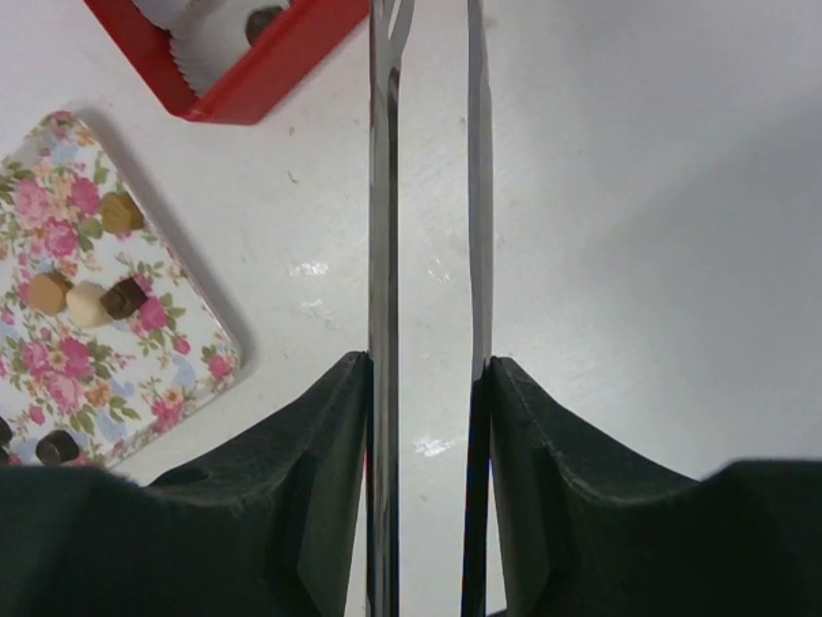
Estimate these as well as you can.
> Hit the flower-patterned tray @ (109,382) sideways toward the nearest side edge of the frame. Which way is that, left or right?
left
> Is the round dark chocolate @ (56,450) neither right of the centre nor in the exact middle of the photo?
yes
